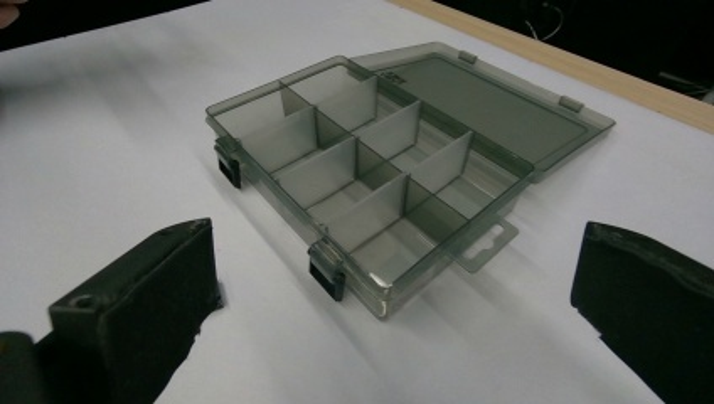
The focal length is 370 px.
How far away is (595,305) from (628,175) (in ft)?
0.838

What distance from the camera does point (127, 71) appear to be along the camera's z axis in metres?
0.400

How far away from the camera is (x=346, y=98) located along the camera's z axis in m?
0.288

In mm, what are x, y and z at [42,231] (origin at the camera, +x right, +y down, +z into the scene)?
(-217, 21, 251)

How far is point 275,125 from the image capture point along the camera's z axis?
0.843ft

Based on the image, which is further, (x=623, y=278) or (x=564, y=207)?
(x=564, y=207)

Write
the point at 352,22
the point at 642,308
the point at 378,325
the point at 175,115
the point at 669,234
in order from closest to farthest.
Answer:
the point at 642,308 → the point at 378,325 → the point at 669,234 → the point at 175,115 → the point at 352,22

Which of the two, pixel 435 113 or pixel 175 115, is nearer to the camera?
pixel 435 113

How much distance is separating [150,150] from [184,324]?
278mm

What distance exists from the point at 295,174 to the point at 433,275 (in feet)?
0.339

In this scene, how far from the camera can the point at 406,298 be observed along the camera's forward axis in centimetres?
21.2

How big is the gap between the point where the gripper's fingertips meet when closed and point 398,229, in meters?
0.133

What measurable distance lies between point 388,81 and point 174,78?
24.0 cm

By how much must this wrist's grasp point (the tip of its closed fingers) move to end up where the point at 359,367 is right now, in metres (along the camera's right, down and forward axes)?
(-0.007, 0.078, 0.074)

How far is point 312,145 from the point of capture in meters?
0.293

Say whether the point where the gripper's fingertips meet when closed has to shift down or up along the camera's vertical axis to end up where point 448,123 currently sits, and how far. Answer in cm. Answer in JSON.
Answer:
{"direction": "up", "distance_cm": 6.3}

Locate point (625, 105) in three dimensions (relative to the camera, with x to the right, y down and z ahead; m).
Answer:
(0.251, -0.090, 0.339)

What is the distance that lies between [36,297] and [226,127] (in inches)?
6.33

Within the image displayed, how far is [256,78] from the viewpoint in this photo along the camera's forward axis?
0.383 m

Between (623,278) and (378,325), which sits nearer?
(623,278)

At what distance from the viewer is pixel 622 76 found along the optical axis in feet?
1.275

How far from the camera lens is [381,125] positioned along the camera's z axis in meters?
0.259

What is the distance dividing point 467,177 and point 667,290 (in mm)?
216

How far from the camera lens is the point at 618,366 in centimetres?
18.4

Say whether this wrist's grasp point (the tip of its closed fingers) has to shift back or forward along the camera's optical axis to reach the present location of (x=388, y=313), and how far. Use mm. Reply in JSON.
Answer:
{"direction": "forward", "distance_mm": 86}

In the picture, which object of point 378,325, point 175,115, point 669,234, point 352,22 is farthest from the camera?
point 352,22

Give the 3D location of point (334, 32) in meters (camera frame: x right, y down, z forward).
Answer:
(-0.027, -0.209, 0.452)
